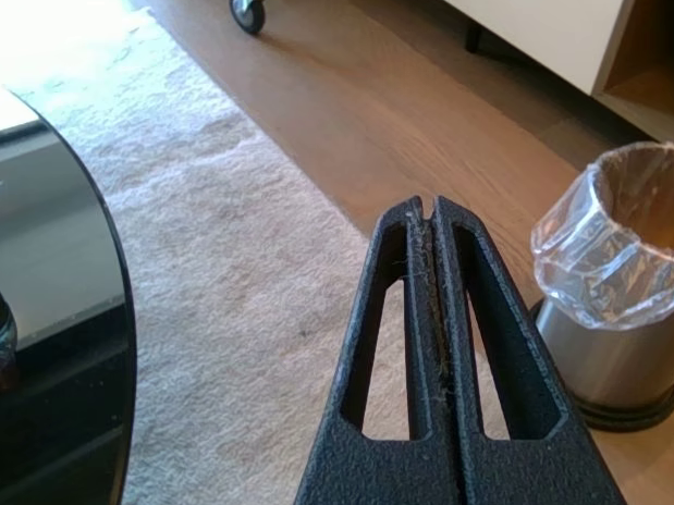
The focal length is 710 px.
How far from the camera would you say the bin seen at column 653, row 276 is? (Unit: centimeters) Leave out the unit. 67.3
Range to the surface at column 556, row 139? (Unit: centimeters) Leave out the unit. 132.1
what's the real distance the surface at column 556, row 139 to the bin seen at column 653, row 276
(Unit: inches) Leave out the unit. 27.4
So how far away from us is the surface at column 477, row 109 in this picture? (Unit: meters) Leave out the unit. 1.381
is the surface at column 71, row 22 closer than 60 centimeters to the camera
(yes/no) No
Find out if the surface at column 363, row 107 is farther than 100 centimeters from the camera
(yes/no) Yes
